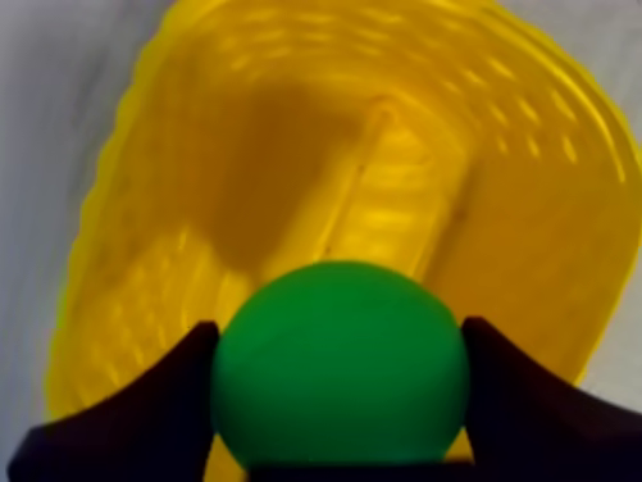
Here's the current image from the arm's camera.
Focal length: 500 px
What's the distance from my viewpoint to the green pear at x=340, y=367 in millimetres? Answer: about 108 millimetres
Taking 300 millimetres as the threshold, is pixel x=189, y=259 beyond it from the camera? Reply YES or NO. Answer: NO
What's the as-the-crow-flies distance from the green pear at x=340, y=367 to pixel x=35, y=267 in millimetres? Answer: about 229 millimetres
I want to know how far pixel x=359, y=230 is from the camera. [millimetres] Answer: about 254 millimetres
